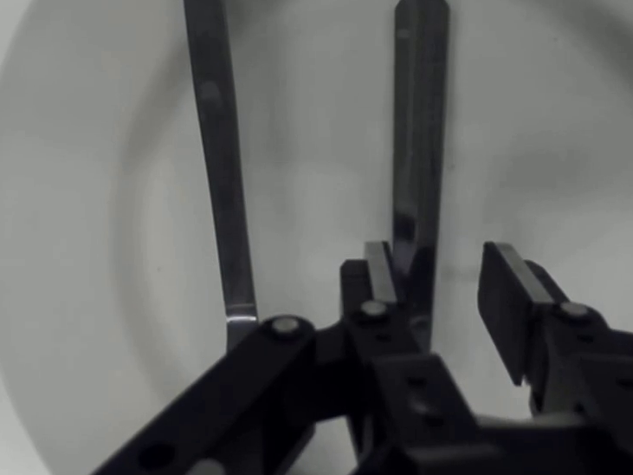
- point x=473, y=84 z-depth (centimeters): 17.2
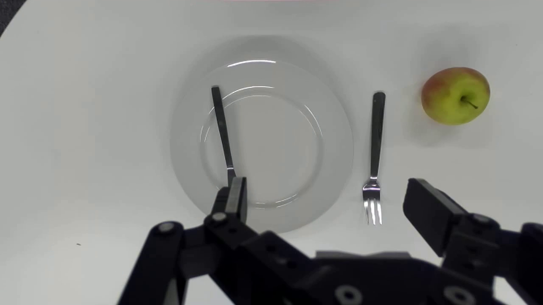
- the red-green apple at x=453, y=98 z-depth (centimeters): 32.0
